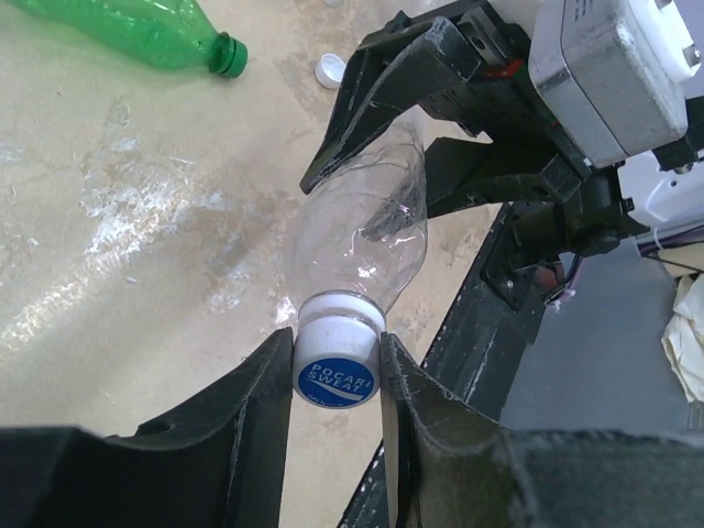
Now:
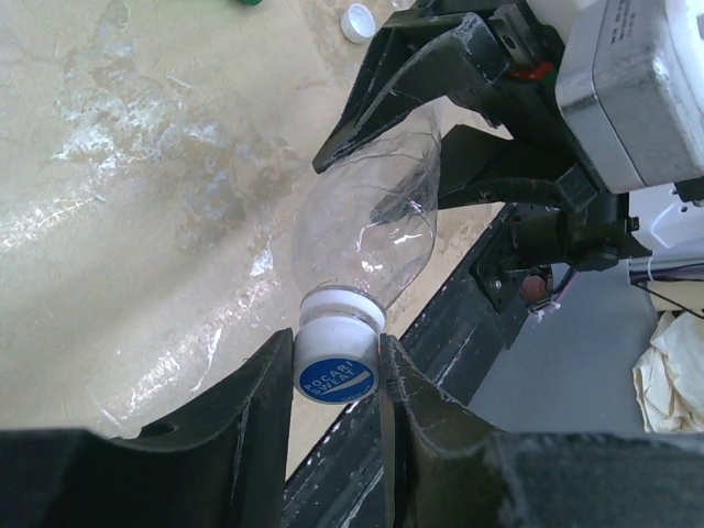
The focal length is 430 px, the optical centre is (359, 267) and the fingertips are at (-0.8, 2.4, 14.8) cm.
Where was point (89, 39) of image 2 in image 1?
[99, 141]
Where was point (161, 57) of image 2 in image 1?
[162, 142]
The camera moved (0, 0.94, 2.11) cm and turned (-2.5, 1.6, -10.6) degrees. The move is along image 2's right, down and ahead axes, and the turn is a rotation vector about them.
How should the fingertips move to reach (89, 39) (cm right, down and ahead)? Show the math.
Match in image 1: (99, 141)
Lens distortion: small
Without the rotation = (99, 141) rotated by (2.5, -1.6, 10.6) degrees = (108, 69)
Parallax in y = 69 − 39 = 30 px
Pixels from centre = 69 − 267 = -198 px
Depth = (focal length × move down − pixels from centre × move ahead) ÷ parallax = (430 × 0.94 − (-198) × 2.11) ÷ 30 = (404.2 − (-417.78)) ÷ 30 = 821.98 ÷ 30 = 27.4 cm
Right of the camera ≈ -17.4 cm
Down from the camera ≈ -14.8 cm
From the fingertips = (right, down, depth) − fingertips = (-17.4, -14.8, 27.4) − (-0.8, 2.4, 14.8) = (-16.6, -17.2, 12.6) cm
Between the fingers? no
